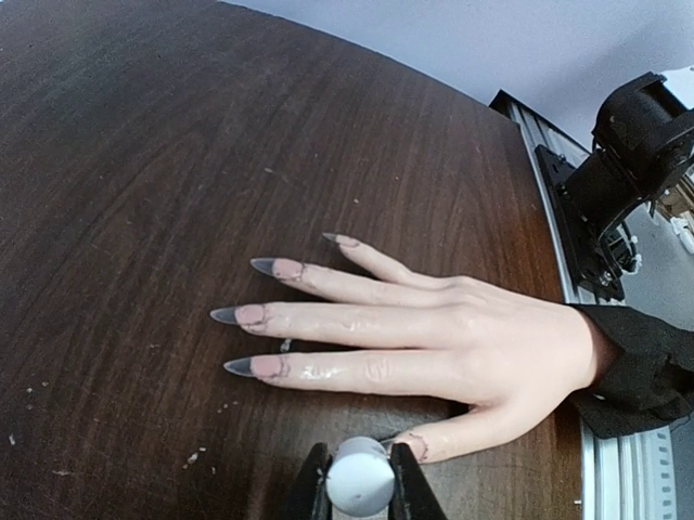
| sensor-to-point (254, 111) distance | 23.2 cm |
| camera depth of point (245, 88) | 24.5 cm |
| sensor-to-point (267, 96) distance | 24.7 cm |
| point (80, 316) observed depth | 12.2 cm |
